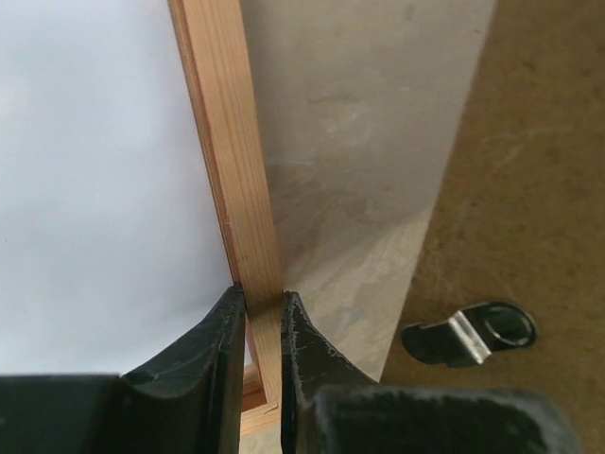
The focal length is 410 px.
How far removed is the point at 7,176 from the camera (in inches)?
4.50

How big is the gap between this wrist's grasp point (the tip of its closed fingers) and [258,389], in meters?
0.042

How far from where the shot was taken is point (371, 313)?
0.193 meters

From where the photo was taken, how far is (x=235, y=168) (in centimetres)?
12.0

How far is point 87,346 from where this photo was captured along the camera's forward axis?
144 millimetres

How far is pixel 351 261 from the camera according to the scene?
6.90 inches

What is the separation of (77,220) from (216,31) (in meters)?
0.073

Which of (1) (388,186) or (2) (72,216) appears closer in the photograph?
(2) (72,216)

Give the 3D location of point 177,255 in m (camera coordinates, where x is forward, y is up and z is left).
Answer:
(0.143, -0.010, 0.045)

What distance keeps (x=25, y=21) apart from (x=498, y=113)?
6.75 inches

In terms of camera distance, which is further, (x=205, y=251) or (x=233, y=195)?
(x=205, y=251)

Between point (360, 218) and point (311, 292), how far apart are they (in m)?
0.038

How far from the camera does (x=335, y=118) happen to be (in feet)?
0.478

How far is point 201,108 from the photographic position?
11.4cm

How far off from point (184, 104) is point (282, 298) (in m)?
0.072

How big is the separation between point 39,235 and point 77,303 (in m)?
0.027

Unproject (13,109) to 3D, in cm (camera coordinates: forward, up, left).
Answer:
(10.9, 3.3, 8.0)

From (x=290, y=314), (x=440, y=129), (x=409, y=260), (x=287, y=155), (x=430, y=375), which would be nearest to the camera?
(x=290, y=314)

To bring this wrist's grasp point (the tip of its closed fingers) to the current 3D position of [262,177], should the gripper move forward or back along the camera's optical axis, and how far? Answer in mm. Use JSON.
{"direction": "back", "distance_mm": 23}

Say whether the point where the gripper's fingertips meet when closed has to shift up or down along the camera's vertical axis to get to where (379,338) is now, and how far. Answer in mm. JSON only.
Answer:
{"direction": "down", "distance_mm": 30}

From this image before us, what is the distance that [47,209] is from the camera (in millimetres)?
122

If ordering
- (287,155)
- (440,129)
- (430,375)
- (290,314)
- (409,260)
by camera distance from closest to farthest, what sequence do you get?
(290,314)
(287,155)
(440,129)
(409,260)
(430,375)

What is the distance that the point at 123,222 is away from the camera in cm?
13.2

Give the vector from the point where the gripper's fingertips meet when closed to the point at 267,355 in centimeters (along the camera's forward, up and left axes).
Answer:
(0.1, -2.2, 0.0)

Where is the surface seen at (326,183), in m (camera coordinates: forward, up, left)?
(0.155, 0.017, -0.009)

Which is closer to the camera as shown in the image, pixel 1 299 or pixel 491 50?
pixel 1 299

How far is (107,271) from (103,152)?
1.63 inches
